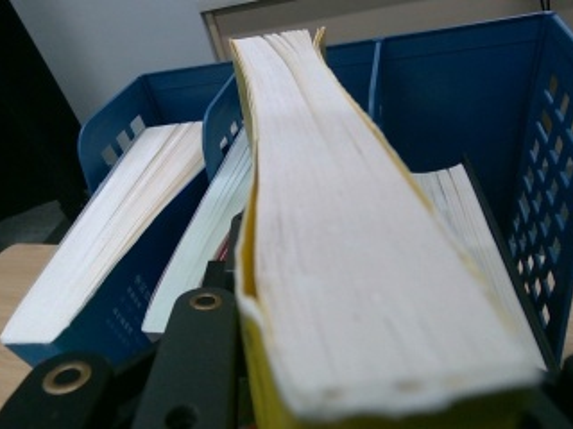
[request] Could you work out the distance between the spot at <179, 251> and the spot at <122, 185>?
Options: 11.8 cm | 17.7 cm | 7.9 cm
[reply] 7.9 cm
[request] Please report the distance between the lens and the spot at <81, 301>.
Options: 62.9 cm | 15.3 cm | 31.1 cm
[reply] 15.3 cm
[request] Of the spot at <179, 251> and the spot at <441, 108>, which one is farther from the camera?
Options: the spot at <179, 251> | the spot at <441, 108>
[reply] the spot at <441, 108>
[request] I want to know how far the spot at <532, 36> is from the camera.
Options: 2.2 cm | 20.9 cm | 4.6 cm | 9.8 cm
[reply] 20.9 cm
